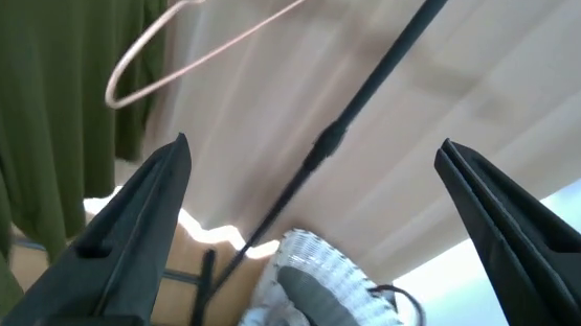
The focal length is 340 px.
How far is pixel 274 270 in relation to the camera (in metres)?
0.776

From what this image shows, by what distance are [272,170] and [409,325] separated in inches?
20.15

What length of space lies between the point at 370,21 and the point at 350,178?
464mm

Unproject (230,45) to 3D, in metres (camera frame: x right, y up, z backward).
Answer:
(-0.113, 0.224, -0.642)

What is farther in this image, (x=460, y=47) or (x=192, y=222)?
(x=192, y=222)

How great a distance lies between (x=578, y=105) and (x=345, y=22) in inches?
20.70

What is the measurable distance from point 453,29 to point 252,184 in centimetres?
63.3

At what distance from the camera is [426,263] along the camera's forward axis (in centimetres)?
114.8

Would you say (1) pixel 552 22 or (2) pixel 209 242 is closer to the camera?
(1) pixel 552 22

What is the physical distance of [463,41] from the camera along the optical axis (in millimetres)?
641

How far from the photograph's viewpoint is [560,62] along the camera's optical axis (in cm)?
64.9

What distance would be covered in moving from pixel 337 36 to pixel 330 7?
5.6cm

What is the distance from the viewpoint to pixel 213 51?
0.652 meters

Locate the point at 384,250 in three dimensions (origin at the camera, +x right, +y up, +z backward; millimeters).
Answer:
(329, -305, -1175)

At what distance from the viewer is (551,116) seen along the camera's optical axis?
72.1 cm

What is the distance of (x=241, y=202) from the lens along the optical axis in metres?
1.057

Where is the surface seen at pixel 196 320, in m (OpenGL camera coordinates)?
(-0.260, -0.436, -0.927)

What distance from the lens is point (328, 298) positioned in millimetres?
836

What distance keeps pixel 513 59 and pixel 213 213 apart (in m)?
0.907

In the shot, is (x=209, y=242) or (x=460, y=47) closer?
(x=460, y=47)

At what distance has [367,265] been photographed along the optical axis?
1258 mm
